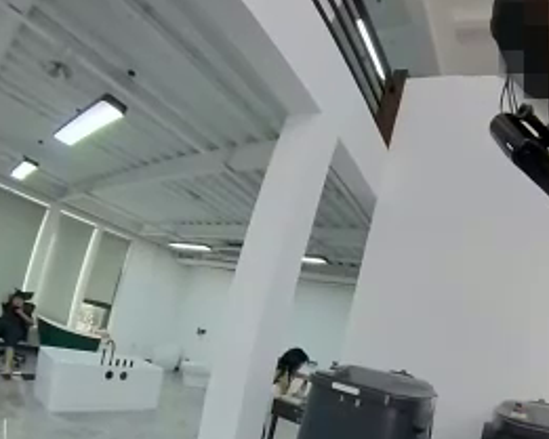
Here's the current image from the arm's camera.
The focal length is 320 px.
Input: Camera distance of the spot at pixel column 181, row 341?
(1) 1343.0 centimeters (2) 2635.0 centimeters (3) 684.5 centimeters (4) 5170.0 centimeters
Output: 3
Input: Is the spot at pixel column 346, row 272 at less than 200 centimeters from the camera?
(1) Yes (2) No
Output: 2
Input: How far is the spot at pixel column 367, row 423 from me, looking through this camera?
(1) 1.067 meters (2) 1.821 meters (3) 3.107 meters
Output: 1
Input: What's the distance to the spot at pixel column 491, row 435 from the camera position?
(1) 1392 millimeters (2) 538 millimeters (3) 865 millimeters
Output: 3
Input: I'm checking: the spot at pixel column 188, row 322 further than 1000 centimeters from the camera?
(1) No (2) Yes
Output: 1
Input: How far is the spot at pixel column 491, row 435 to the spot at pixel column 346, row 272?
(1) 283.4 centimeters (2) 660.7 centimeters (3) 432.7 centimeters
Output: 3
